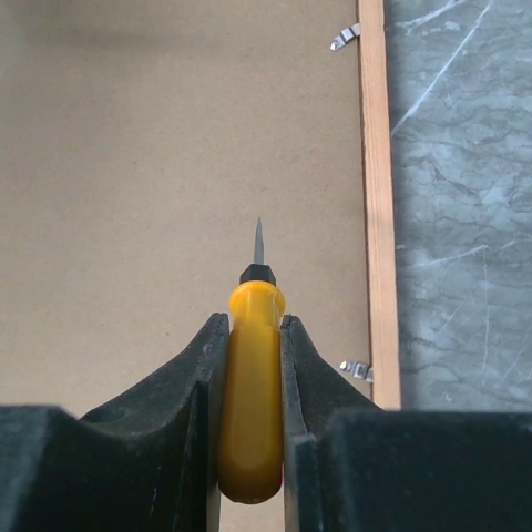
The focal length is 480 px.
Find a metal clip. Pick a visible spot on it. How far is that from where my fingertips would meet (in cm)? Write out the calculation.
Where the fingertips would meet: at (257, 324), depth ~ 14.9 cm
Metal clip: at (350, 33), depth ~ 29.4 cm
Ahead = object depth - fingertip depth = 29.4 - 14.9 = 14.5 cm
Right of the fingertips ~ 5.2 cm
Down from the fingertips ~ -16.0 cm
Straight-line distance = sqrt(ahead**2 + right**2 + down**2) = sqrt(14.5**2 + 5.2**2 + (-16.0)**2) = 22.2 cm
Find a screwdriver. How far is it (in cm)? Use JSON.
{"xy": [252, 412], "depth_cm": 10.3}
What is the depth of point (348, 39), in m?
0.294
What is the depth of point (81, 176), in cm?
33.6
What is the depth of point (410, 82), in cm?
28.9
